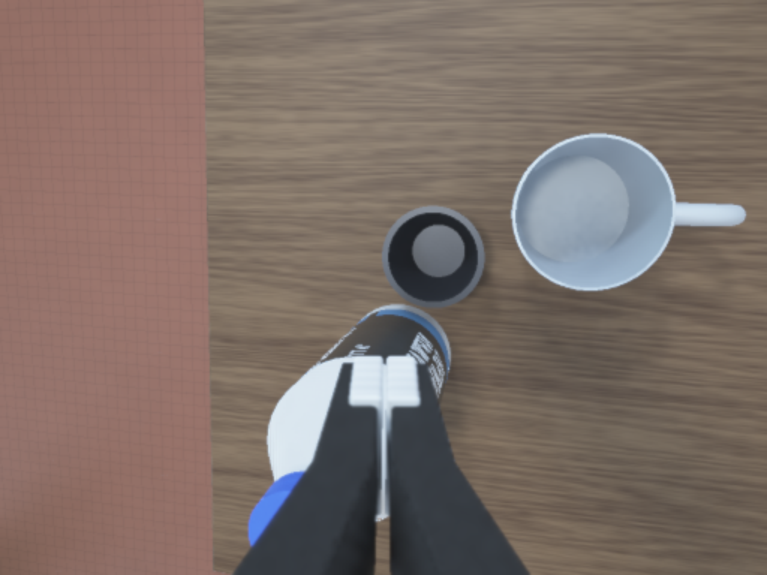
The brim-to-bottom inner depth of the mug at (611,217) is 6.9 cm.
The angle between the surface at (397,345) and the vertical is 0 degrees.
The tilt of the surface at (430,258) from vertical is 90 degrees.
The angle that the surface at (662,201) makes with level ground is 89 degrees.
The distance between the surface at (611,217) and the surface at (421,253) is 11.3 cm.
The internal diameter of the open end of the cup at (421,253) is 5.0 cm.
